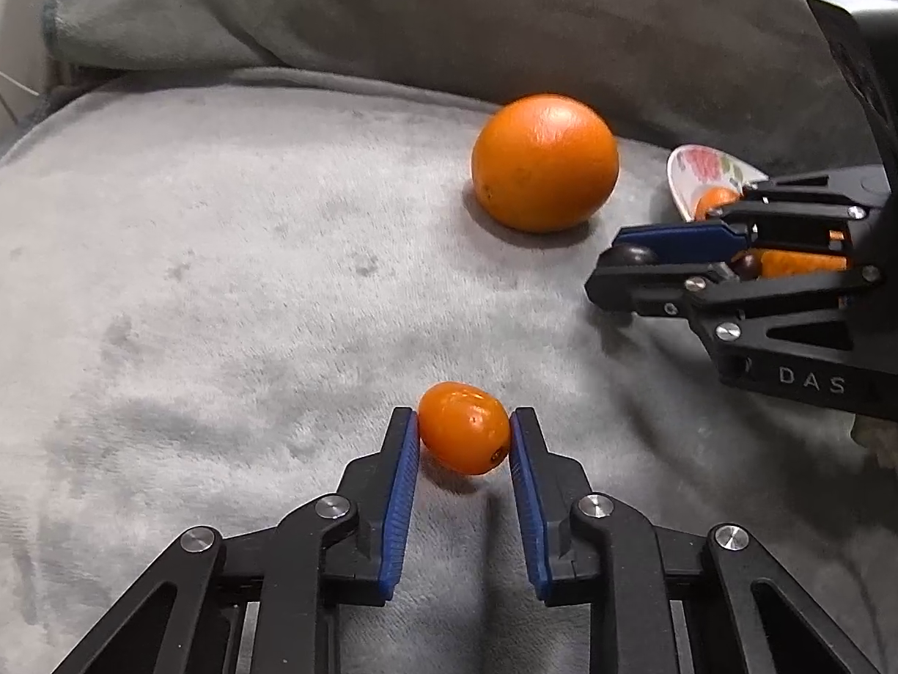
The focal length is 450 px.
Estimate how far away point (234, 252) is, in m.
0.167
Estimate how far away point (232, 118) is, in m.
0.226
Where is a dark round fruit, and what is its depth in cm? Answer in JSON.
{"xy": [631, 255], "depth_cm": 17.3}
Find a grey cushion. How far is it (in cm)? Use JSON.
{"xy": [179, 273], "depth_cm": 15.3}
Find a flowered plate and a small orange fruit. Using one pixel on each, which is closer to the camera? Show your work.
Flowered plate: at (701, 169), depth ≈ 27.1 cm
Small orange fruit: at (465, 430), depth ≈ 11.2 cm
Comparison: 11.2 < 27.1
Answer: small orange fruit
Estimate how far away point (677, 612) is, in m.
0.112
